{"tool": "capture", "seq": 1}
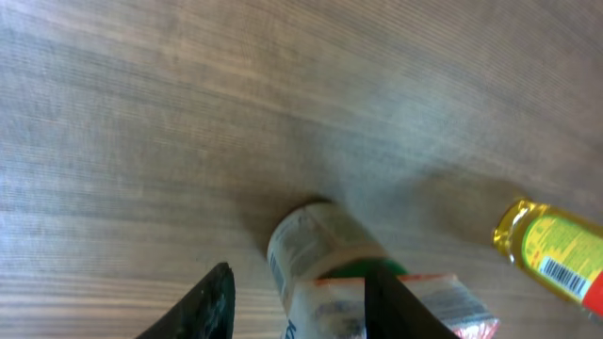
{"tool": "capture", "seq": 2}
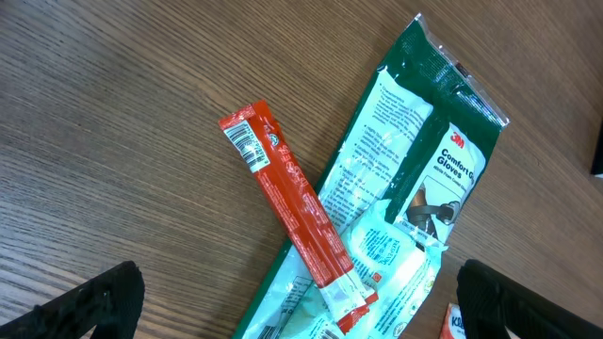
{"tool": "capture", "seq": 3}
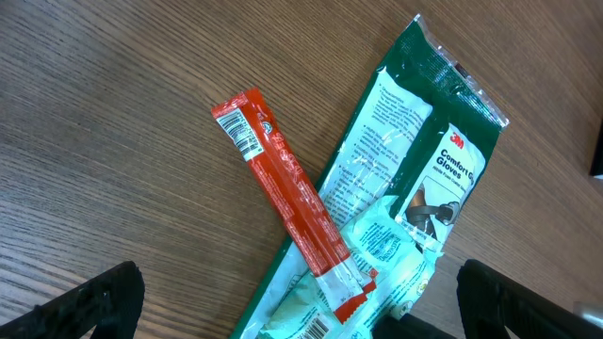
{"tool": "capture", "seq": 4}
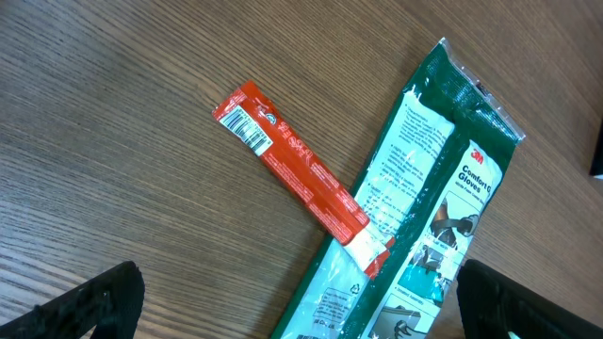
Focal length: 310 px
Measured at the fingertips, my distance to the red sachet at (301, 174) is 11.0 centimetres.
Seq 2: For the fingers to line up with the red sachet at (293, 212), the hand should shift 0.5 centimetres to the left.
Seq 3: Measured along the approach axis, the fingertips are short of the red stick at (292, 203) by 9.2 centimetres.
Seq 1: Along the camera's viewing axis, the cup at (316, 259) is 15.2 centimetres out.
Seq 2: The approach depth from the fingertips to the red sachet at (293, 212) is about 8.9 centimetres.
